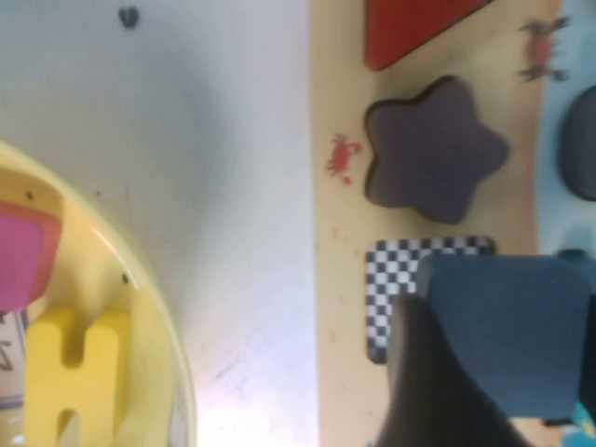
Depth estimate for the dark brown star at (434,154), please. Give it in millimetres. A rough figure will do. ~139 mm
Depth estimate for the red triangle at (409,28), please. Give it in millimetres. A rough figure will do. ~136 mm
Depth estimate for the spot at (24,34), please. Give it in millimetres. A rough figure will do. ~137 mm
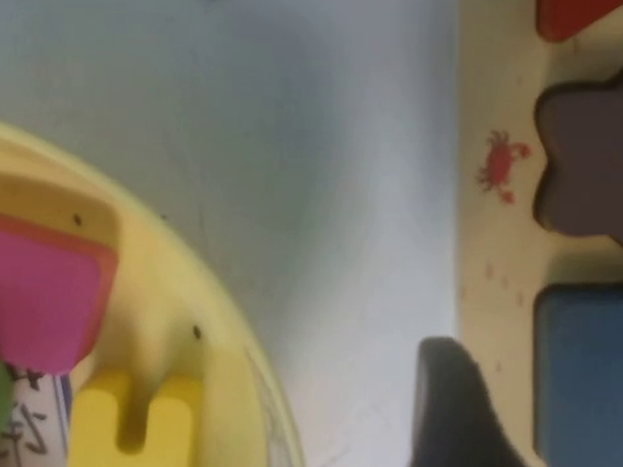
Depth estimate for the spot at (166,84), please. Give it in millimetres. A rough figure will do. ~147 mm
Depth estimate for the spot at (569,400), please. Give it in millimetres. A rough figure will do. ~147 mm
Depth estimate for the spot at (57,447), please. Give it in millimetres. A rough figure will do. ~155 mm
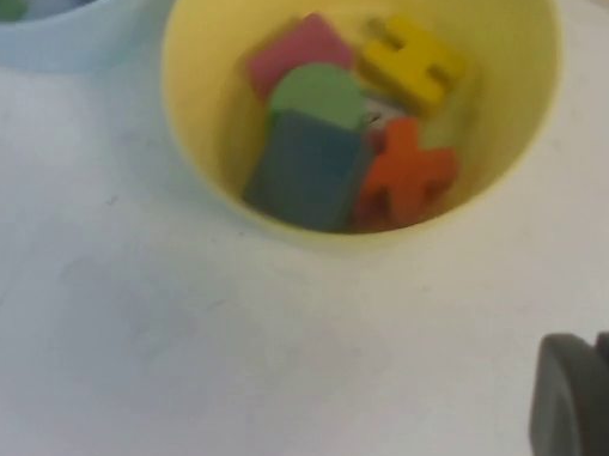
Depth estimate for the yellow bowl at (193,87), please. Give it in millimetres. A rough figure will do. ~255 mm
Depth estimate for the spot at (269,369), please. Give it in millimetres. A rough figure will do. ~236 mm
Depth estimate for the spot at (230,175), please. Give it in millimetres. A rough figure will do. ~258 mm
